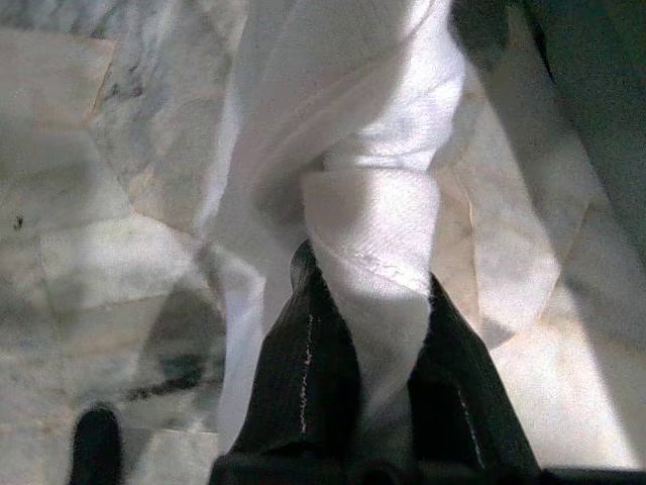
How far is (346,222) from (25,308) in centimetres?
78.0

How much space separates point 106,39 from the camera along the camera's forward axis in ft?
2.647

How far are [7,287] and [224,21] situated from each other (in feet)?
2.047

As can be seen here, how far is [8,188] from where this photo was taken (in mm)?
724

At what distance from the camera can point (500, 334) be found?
2.179ft

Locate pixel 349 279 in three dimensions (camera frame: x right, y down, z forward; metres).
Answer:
(0.004, 0.006, 0.061)

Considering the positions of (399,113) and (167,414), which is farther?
(167,414)

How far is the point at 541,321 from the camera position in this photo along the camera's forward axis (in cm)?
67.1

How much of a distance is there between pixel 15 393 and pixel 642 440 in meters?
0.973

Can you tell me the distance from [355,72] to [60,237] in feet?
2.540

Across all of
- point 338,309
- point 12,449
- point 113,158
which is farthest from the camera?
point 113,158

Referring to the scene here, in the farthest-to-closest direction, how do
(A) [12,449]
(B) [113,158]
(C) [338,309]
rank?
(B) [113,158], (A) [12,449], (C) [338,309]

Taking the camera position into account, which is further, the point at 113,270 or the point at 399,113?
the point at 113,270

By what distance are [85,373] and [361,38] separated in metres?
0.722

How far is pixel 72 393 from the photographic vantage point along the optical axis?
62.3 cm

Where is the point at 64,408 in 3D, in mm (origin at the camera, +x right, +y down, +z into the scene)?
(-395, 261, 617)

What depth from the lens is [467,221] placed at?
702mm

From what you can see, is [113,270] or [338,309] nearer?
[338,309]

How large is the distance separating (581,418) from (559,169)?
16.73 inches

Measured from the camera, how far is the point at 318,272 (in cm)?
6.5

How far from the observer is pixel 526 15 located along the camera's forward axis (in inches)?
32.77

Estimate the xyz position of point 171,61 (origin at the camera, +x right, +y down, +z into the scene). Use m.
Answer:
(-0.294, -0.343, 0.784)

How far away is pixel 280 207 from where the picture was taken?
0.092 m
